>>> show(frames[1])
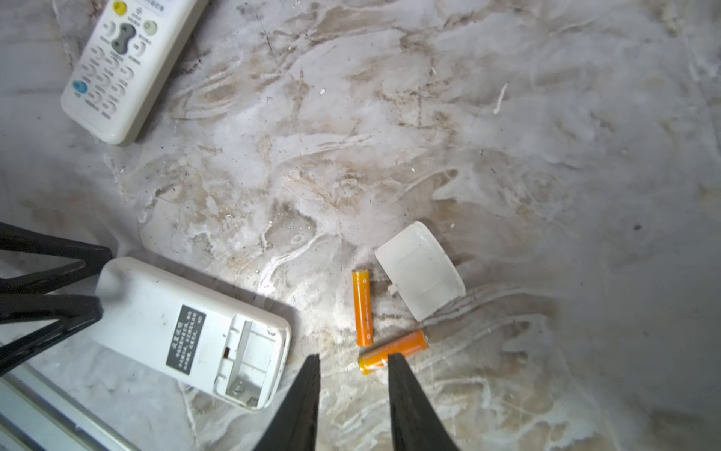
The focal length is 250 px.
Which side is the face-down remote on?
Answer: left
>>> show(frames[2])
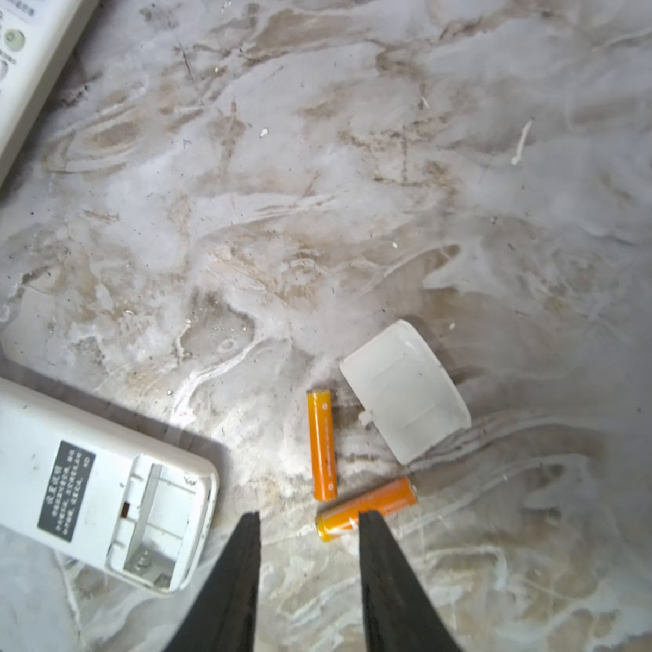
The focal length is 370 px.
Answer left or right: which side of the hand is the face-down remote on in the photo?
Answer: left
